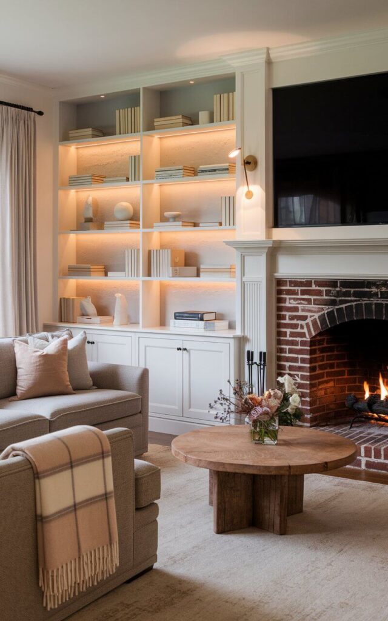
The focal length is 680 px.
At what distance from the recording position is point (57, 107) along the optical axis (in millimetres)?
6234

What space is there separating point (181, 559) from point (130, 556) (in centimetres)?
39

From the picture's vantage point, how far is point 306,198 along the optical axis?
4.96m

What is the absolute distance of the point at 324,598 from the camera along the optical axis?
2760 mm

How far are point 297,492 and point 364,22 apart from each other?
9.87ft

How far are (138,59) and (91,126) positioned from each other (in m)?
1.23

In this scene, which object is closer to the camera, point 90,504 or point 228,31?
point 90,504

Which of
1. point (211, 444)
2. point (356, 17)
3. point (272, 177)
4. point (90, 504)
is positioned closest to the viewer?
point (90, 504)

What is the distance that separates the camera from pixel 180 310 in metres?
5.94

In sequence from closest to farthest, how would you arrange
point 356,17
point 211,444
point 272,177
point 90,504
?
1. point 90,504
2. point 211,444
3. point 356,17
4. point 272,177

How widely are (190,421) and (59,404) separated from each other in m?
1.45

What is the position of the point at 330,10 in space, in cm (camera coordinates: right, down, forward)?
(84, -185, 419)

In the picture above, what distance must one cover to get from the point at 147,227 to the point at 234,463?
3059 mm

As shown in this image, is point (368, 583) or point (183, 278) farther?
point (183, 278)

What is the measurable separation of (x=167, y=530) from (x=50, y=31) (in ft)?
11.0

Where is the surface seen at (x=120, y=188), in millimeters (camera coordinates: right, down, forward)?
(-674, -1117, 6215)

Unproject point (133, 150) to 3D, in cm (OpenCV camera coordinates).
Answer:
(-55, -145, 615)

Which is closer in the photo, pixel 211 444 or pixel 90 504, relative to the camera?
pixel 90 504

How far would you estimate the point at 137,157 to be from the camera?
19.2 feet

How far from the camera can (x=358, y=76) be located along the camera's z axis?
4680 mm

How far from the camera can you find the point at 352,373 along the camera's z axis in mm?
5355

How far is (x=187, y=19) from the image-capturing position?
14.4 ft

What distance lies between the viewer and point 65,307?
6.28 metres
